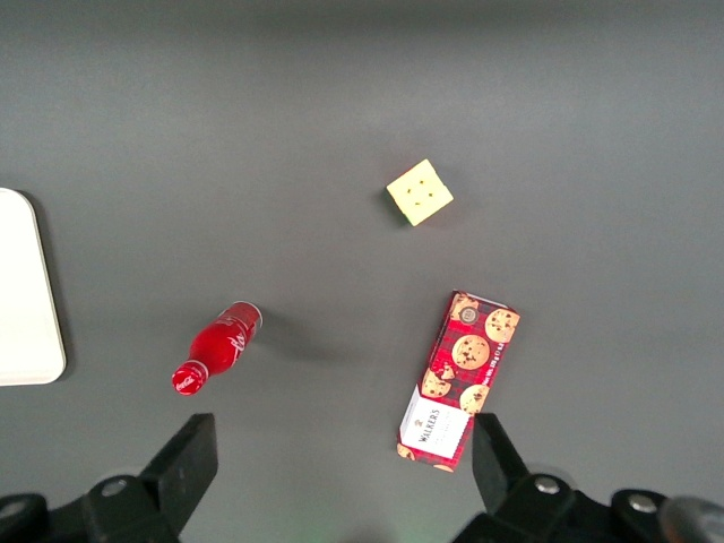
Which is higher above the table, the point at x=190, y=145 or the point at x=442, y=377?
It's the point at x=442, y=377.
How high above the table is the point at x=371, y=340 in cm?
Its height is 0.0 centimeters.
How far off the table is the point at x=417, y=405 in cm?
It's 3.8 centimeters up.
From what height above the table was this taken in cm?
It's 56.9 centimeters up.
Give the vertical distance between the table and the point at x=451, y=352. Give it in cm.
It's 3.9 centimeters up.
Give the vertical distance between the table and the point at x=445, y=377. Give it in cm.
Its height is 3.9 centimeters.
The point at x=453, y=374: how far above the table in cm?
It's 4.0 centimeters up.
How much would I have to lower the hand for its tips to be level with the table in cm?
The drop is 42.8 centimeters.
